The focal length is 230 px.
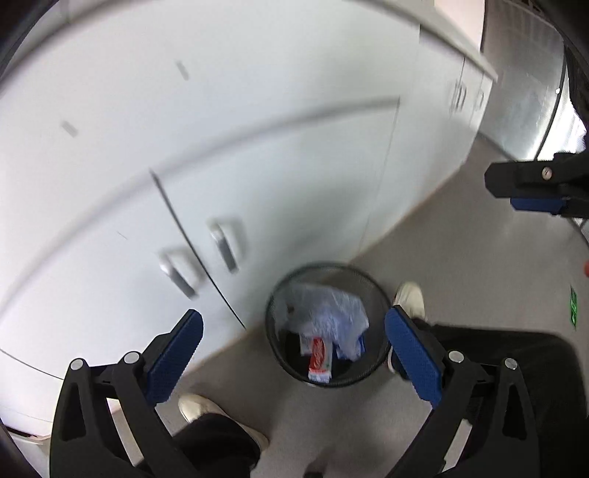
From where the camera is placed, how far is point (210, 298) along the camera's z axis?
1.099 ft

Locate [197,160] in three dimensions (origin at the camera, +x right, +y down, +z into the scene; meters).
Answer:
(-0.084, -0.073, 0.177)

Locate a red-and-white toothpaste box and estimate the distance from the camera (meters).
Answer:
[319,359], 0.457 meters

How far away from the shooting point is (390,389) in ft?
1.71

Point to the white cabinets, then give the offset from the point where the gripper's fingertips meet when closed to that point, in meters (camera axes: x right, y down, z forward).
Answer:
(258, 147), offset (-0.036, -0.130, 0.080)

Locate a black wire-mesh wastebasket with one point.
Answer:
(328, 324)

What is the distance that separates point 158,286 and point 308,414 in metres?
0.52

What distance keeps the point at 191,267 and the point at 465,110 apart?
3.244 feet

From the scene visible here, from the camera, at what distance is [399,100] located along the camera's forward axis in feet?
0.95

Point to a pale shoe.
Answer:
[409,300]

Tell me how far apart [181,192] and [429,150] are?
0.66 m

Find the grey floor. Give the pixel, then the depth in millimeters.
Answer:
[460,265], 783 millimeters

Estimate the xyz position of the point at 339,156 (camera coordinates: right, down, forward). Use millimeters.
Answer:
(65, -125, 305)

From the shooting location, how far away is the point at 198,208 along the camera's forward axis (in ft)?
0.71

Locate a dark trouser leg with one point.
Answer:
(497, 353)

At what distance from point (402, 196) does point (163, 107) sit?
0.68 meters

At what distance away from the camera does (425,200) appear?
0.96 meters

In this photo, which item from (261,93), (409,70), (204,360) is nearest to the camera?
(261,93)

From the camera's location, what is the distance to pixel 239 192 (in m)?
0.24

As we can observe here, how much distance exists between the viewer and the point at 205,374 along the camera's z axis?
1.778 feet

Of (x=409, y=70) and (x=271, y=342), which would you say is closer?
(x=409, y=70)

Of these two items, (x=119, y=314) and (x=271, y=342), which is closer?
(x=119, y=314)

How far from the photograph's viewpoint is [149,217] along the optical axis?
0.18 m
